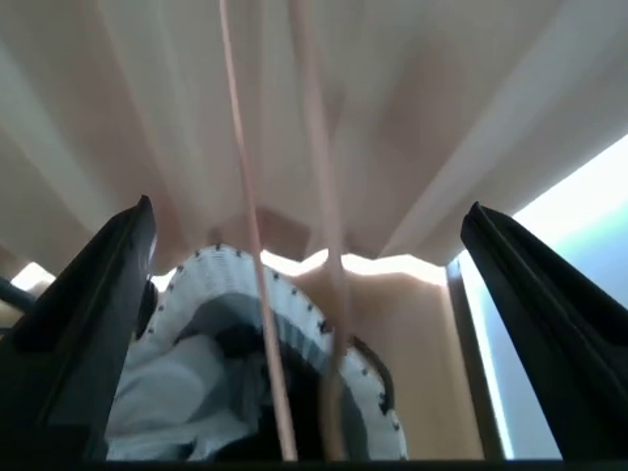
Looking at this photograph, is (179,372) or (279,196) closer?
(179,372)

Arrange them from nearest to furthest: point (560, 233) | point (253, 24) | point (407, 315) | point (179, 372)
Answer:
point (253, 24) → point (179, 372) → point (560, 233) → point (407, 315)

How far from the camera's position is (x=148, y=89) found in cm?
49.3

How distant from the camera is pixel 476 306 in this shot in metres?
1.032

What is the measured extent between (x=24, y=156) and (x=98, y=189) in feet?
0.432

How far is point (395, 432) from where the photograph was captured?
567 mm

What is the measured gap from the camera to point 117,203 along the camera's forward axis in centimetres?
72.8

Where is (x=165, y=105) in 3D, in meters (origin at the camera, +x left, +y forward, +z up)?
(0.190, 0.529, 0.166)

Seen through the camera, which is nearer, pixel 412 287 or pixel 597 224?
pixel 597 224

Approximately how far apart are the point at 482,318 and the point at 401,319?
18.9 cm

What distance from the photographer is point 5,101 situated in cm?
45.5

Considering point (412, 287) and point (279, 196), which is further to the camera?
point (412, 287)

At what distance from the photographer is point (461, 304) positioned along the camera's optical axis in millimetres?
1085

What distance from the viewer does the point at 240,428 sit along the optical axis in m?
0.678

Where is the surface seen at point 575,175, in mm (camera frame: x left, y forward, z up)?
(-436, 743, 100)

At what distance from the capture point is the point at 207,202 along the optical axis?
2.579 feet

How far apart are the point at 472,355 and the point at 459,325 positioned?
8.3 centimetres

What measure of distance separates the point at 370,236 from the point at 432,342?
0.313m

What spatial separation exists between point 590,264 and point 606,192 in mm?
121

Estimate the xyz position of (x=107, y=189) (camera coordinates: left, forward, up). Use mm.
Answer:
(344, 682, 77)

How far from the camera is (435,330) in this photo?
3.573 ft

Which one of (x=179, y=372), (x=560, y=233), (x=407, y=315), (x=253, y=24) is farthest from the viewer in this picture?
(x=407, y=315)

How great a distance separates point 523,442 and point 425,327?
315 mm
